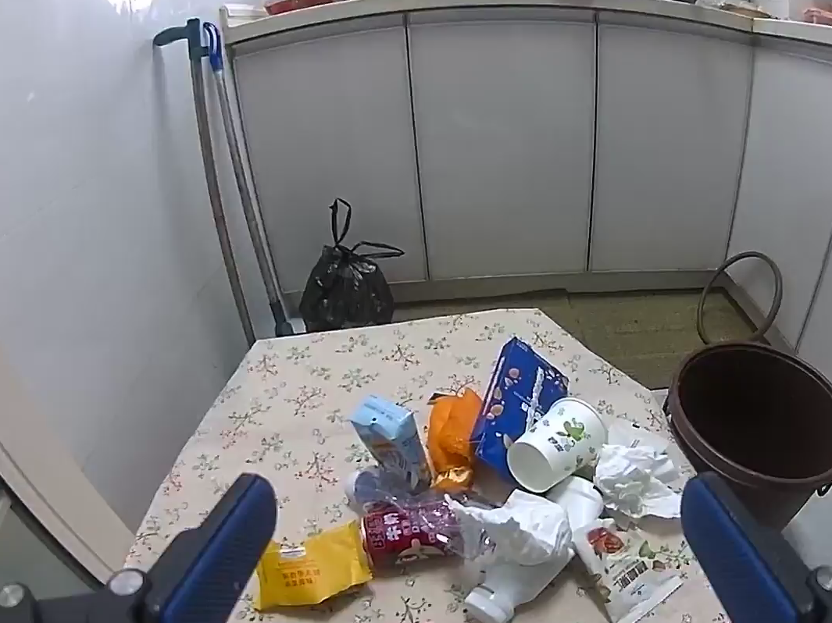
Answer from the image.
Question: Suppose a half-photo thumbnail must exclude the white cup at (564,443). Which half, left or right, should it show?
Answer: left

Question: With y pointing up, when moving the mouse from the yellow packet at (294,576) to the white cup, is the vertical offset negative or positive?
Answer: positive

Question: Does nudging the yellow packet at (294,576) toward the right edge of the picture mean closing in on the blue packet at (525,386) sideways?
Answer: yes

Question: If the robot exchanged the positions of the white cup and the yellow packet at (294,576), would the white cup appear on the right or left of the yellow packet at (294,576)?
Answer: left

